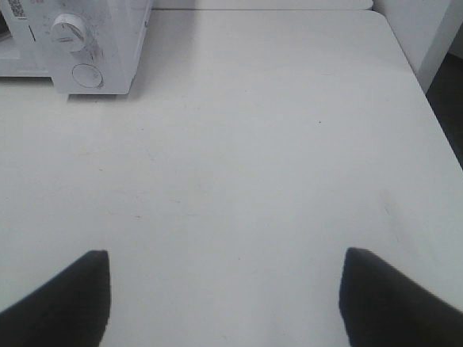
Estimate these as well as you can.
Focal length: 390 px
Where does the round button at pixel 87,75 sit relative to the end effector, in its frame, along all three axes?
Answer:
Left: 16.2 cm; up: 1.1 cm; forward: 40.6 cm
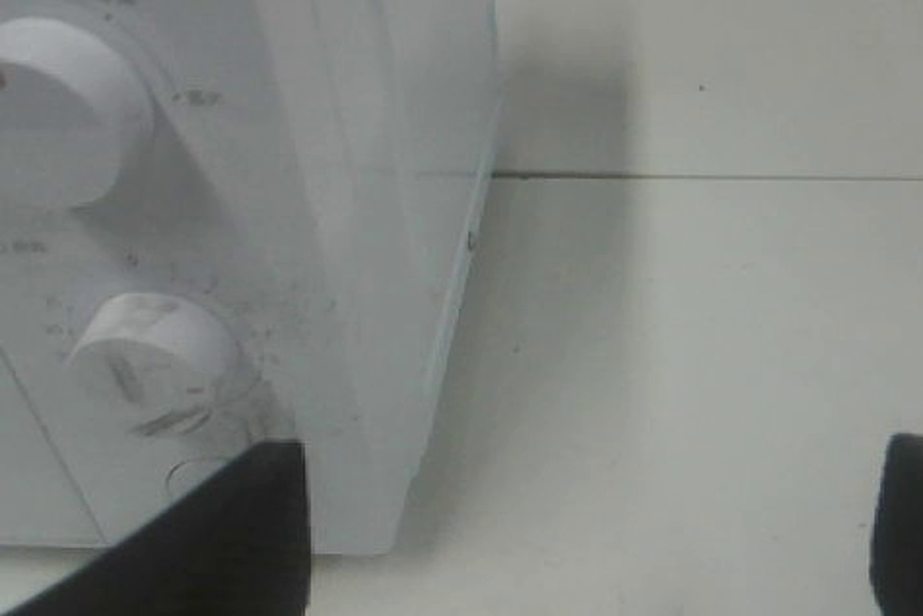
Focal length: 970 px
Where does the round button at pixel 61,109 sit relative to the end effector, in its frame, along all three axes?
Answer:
Left: 10.3 cm; up: 3.0 cm; forward: 9.2 cm
